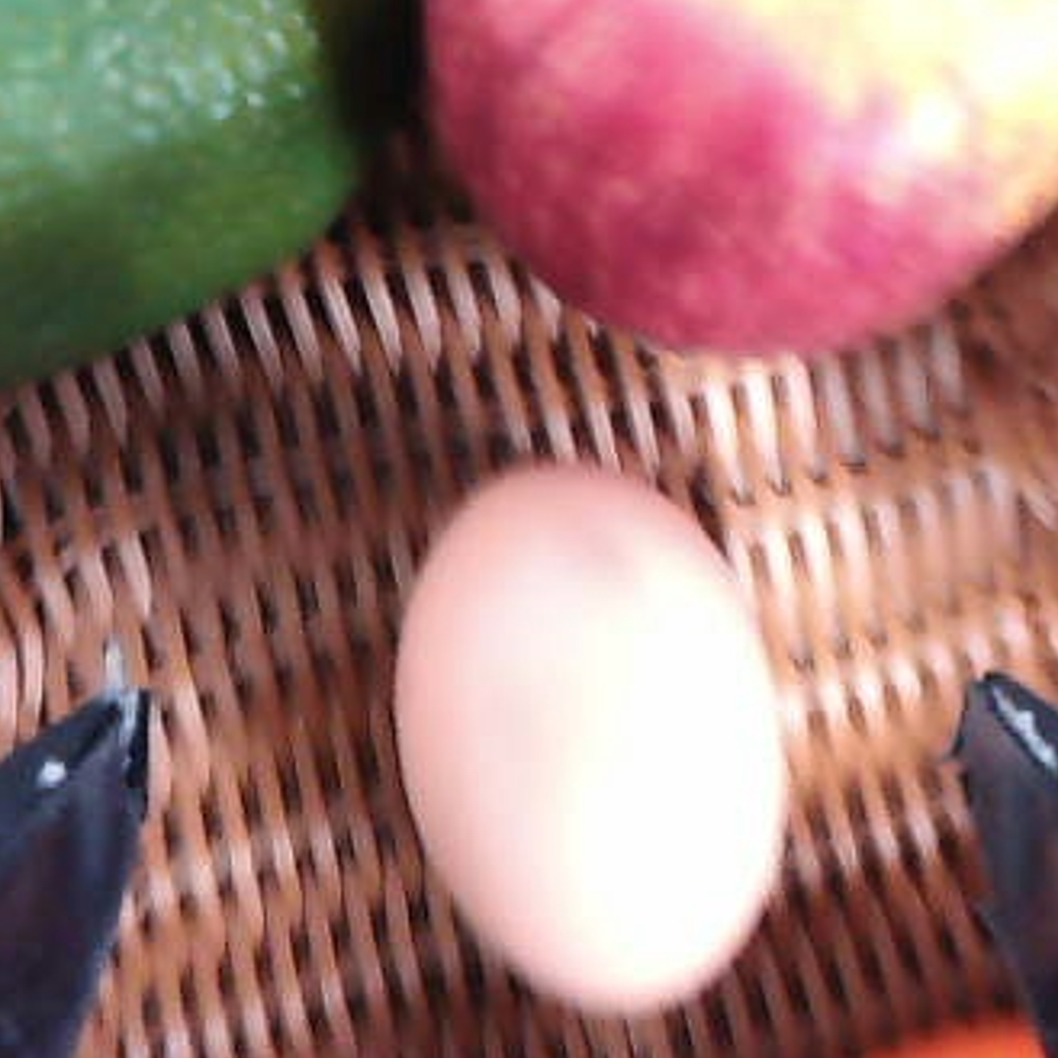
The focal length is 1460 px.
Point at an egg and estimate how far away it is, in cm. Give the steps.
Position in the image: (583, 683)
Opposite edges: (588, 471), (588, 1011)
Apparent size = 1011 - 471 = 540 px
Physical size ~ 5.8 cm
Distance from the camera = focal length * physical size / apparent size = 1460 * 5.8 / 540 = 15.7 cm
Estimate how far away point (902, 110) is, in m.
0.121
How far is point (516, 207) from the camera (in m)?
0.141
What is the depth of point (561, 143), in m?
0.127
